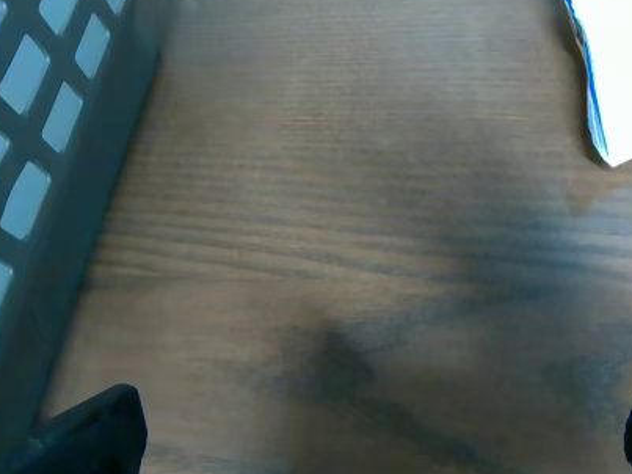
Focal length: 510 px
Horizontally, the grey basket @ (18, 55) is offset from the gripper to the left.
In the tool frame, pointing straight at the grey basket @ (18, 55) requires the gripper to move up.
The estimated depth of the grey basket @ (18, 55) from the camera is 16.2 cm.
